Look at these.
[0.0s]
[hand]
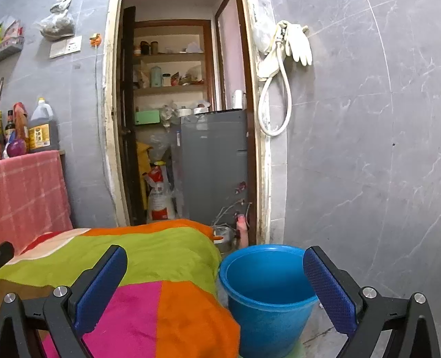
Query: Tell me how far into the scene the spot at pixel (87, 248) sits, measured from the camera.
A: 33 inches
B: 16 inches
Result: B
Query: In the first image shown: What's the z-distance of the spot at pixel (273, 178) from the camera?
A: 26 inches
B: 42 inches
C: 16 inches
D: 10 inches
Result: B
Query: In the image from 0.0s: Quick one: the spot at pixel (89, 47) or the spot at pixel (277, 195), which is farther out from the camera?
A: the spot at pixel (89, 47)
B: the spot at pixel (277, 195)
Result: B
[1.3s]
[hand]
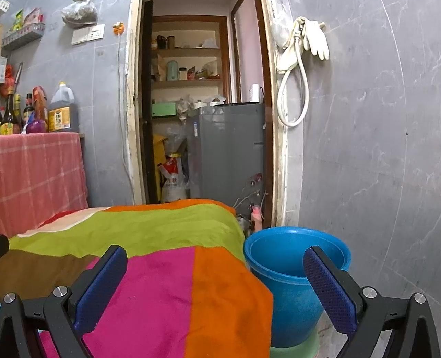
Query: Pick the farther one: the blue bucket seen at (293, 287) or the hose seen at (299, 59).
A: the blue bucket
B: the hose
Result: B
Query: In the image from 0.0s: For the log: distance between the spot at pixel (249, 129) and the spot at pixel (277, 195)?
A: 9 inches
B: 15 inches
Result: B
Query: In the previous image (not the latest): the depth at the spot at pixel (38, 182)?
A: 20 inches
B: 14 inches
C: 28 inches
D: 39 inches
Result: A
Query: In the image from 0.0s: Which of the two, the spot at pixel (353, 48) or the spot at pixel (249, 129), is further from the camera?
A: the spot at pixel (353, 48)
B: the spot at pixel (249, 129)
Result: B
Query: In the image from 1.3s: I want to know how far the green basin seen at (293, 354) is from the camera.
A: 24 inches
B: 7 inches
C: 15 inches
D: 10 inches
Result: C
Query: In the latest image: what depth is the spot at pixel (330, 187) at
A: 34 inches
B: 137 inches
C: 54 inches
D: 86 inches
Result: A
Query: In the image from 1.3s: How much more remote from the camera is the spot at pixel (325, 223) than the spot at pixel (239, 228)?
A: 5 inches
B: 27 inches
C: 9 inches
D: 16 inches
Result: D
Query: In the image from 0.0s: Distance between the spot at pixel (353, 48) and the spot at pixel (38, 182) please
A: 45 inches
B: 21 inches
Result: A
